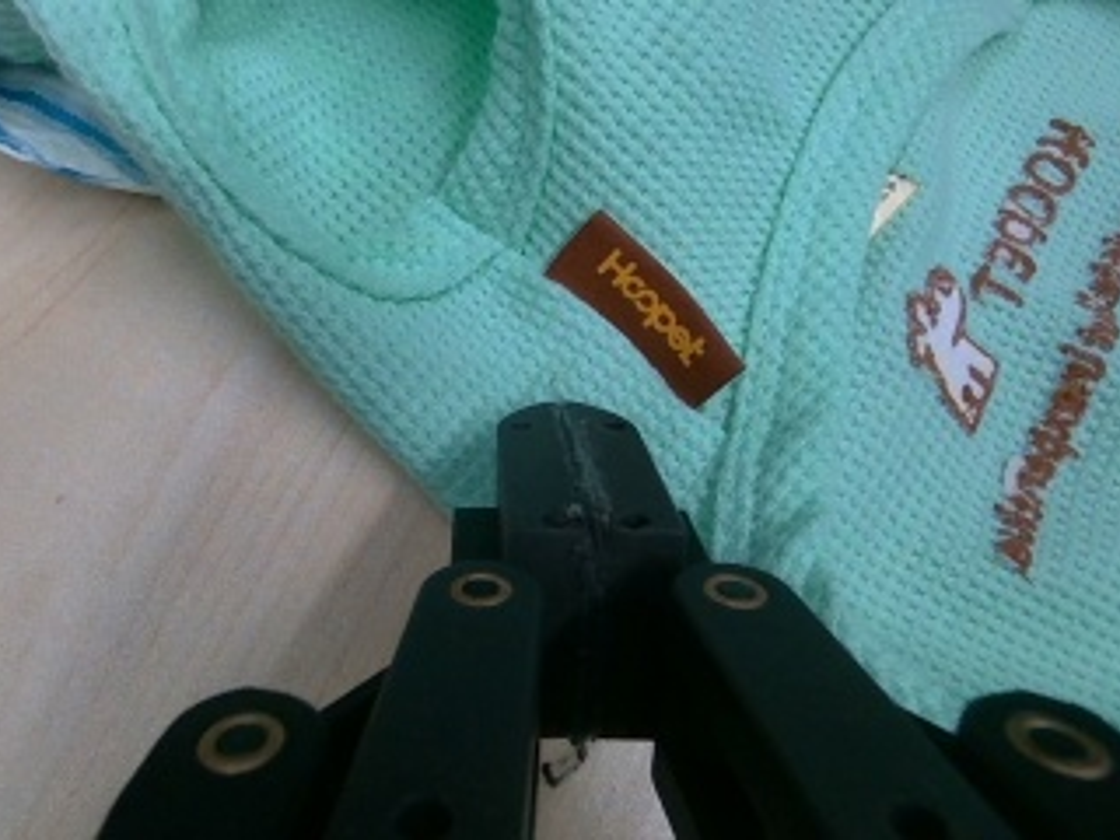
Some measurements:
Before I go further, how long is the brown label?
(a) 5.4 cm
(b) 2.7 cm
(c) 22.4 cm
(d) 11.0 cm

b

